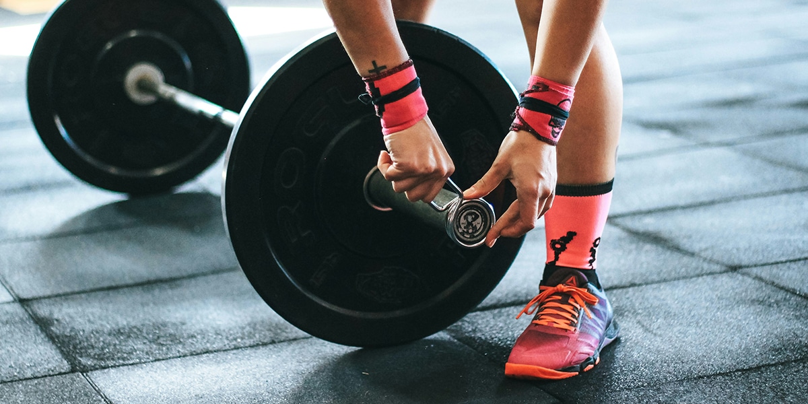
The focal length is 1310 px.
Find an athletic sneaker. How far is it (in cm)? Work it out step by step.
Position in the image: (563, 328)
Opposite edges: (526, 378), (594, 286)
Apparent span = √((594 − 526)² + (378 − 286)²) = 114 px
Real span ≈ 15.4 cm
Depth = focal length × real span ÷ apparent span = 1310 × 15.4 ÷ 114 = 177.0 cm
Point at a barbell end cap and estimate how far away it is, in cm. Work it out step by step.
Position in the image: (471, 222)
Opposite edges: (456, 242), (486, 201)
Apparent span = √((486 − 456)² + (242 − 201)²) = 51 px
Real span ≈ 6.0 cm
Depth = focal length × real span ÷ apparent span = 1310 × 6.0 ÷ 51 = 154.1 cm
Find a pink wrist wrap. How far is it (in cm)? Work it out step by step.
Position in the image: (396, 97)
Opposite edges: (390, 69), (402, 129)
Apparent span = √((402 − 390)² + (129 − 69)²) = 61 px
Real span ≈ 7.2 cm
Depth = focal length × real span ÷ apparent span = 1310 × 7.2 ÷ 61 = 154.6 cm
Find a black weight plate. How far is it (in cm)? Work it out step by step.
Position in the image: (331, 209)
Opposite edges: (328, 340), (401, 23)
Apparent span = √((401 − 328)² + (340 − 23)²) = 325 px
Real span ≈ 43.8 cm
Depth = focal length × real span ÷ apparent span = 1310 × 43.8 ÷ 325 = 176.5 cm
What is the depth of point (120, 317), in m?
2.00
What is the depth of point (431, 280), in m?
1.82
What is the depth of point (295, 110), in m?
1.73
